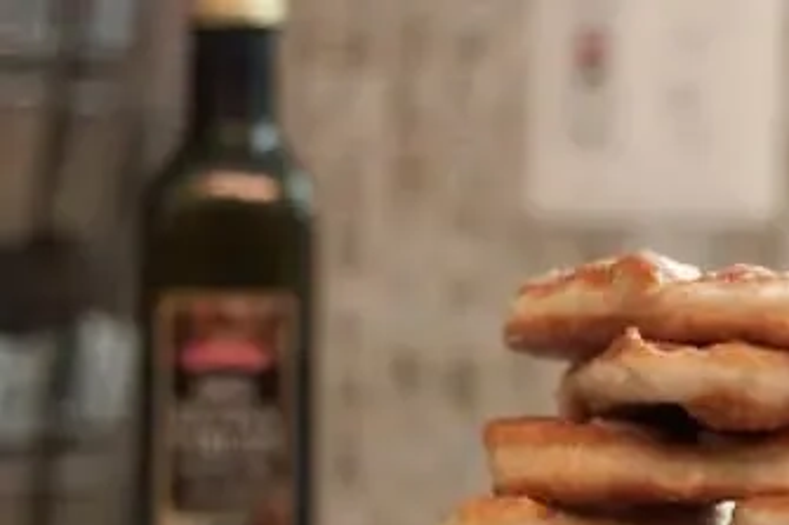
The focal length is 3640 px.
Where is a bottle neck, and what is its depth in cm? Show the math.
Location: (234, 88)
Edges: (231, 27), (236, 149)
Size in the image = sqrt((236 - 231)**2 + (149 - 27)**2) = 122 px
True size ~ 3.6 cm
Depth = focal length * true size / size in the image = 3640 * 3.6 / 122 = 107.4 cm
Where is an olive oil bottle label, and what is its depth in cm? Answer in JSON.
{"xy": [224, 500], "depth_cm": 107.1}
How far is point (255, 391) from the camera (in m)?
1.07
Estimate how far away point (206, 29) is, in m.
1.08
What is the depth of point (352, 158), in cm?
131.7
